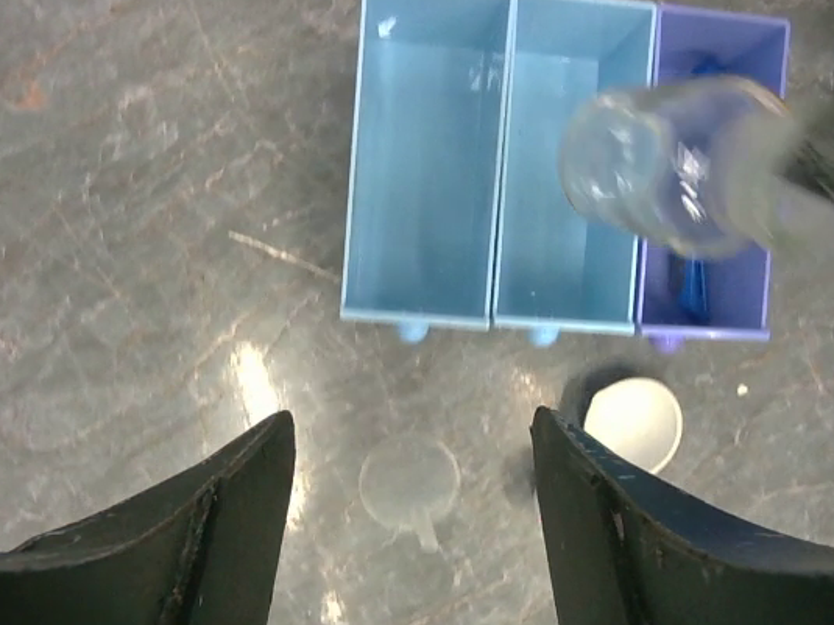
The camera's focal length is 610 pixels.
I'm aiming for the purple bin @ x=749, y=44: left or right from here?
Right.

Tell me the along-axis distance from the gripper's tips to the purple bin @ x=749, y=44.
26.2 centimetres.

